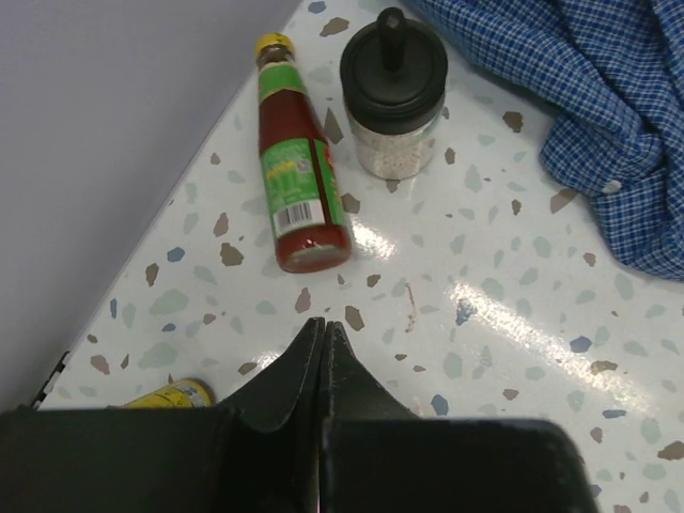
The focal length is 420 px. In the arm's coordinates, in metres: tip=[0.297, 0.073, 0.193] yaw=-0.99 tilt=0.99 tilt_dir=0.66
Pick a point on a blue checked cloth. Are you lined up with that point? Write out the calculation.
Blue checked cloth: at (604, 59)
Spot straight below the gripper: (362, 323)
Gap right in the image ≈ 0.170 m
Gap up in the image ≈ 0.181 m
Image right, in the arm's axes = (cos(yaw), sin(yaw)) = (cos(-0.99), sin(-0.99)) = (0.549, -0.836)
Image up, in the arm's axes = (-sin(yaw), cos(yaw)) = (0.836, 0.549)
Move = gap right · image right + gap up · image up = 0.170 · (0.549, -0.836) + 0.181 · (0.836, 0.549) = (0.245, -0.043) m
Target = tip + move = (0.297, 0.073) + (0.245, -0.043) = (0.542, 0.030) m
Length of the move = √(0.245² + (-0.043)²) = 0.249 m
Lined up (within 0.02 m)? 0.249 ≥ 0.02, so no
